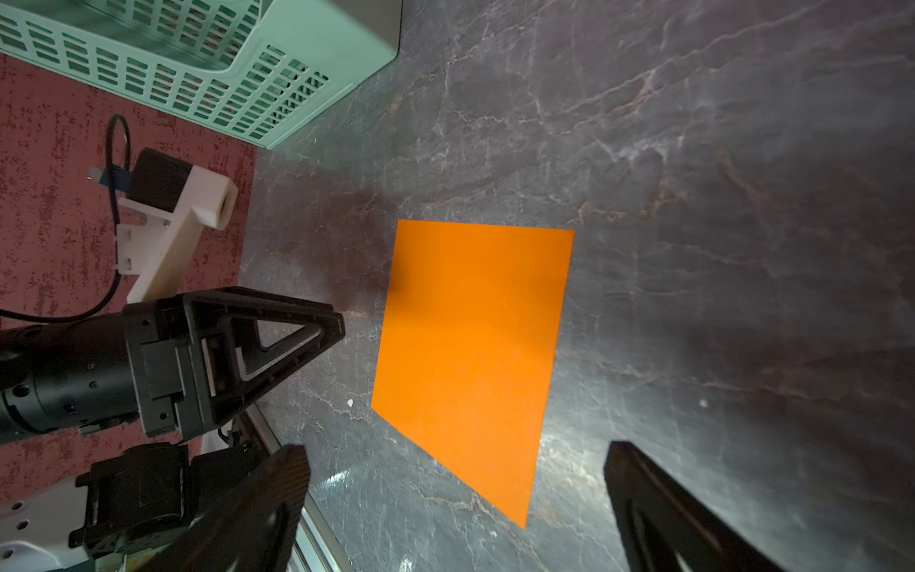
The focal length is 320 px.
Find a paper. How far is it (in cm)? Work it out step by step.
Pixel: (478, 280)
Edge pixels: (447, 468), (486, 226)
Apparent size = √((486 - 447)² + (468 - 226)²) = 245 px
Real size ≈ 14.4 cm
Distance from the camera = focal length · real size / apparent size = 320 · 14.4 / 245 = 18.8 cm
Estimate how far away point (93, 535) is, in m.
0.292
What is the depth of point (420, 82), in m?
0.252
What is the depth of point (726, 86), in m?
0.123
